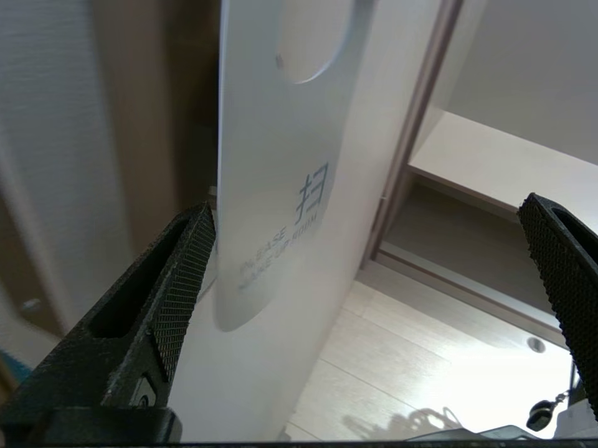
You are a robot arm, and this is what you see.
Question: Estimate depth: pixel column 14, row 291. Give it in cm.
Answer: Roughly 15.5 centimeters

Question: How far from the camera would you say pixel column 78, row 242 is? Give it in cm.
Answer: Roughly 14.1 centimeters

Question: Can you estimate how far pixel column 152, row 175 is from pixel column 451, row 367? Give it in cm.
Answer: Roughly 117.7 centimeters

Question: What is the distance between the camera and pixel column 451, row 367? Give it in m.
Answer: Roughly 1.121 meters

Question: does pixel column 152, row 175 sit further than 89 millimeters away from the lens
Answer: Yep

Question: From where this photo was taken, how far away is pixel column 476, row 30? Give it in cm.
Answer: Roughly 127.0 centimeters

